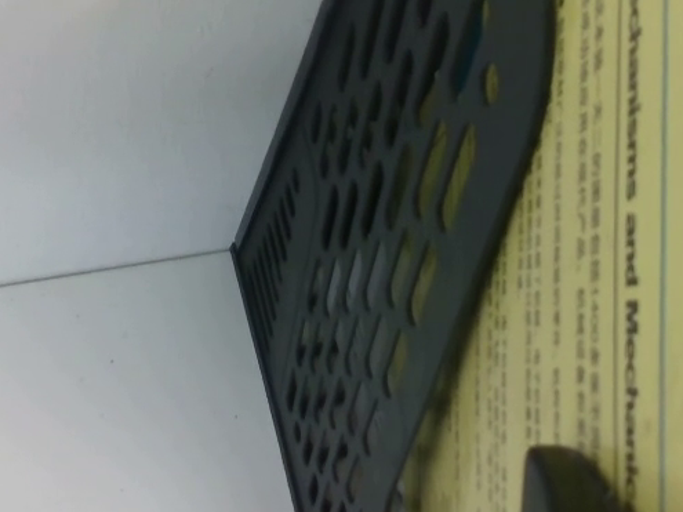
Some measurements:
which of pixel (556, 62) and pixel (25, 413) does the camera see from farther away
Answer in JSON. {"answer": "pixel (25, 413)"}
What is the range offset of pixel (20, 468) behind pixel (611, 319), in centimetres? Answer in JSON. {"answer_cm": 23.5}
closest to cam between pixel (18, 427) and pixel (558, 55)? Answer in JSON. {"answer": "pixel (558, 55)"}
Is pixel (171, 439) less than 79 cm from the camera? Answer in JSON. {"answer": true}
Give the 3D distance separating pixel (18, 427) and pixel (171, 439). Answer in centimetres. Answer in JSON. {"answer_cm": 6.2}
